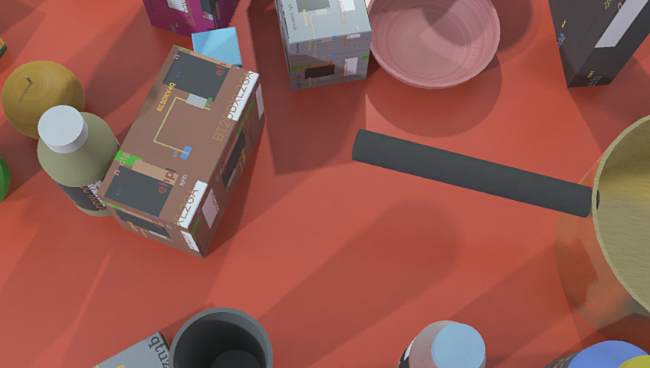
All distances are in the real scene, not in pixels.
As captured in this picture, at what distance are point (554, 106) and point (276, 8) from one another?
0.842 ft

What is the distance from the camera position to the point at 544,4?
2.253 ft

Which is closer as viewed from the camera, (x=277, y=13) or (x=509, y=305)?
(x=509, y=305)

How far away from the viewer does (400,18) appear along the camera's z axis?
26.48 inches

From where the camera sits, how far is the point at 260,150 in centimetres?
63.2

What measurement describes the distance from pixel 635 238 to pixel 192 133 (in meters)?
0.357

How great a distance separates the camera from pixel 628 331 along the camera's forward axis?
1.789 ft

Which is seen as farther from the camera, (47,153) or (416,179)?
(416,179)

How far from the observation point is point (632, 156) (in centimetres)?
62.0

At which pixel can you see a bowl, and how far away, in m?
(433, 39), 0.668 m

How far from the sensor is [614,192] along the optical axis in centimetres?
62.1

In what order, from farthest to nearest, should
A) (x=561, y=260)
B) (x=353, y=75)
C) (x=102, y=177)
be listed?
(x=353, y=75)
(x=561, y=260)
(x=102, y=177)

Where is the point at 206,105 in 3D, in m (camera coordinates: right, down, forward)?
(-0.086, -0.057, 0.553)

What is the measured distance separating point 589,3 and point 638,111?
114 mm

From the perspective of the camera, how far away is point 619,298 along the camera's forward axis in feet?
1.691

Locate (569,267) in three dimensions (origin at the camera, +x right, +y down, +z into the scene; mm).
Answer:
(184, 63, 575)

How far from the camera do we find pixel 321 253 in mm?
603

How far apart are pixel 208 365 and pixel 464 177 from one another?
0.231 m

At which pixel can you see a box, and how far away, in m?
(185, 151), 0.541 m
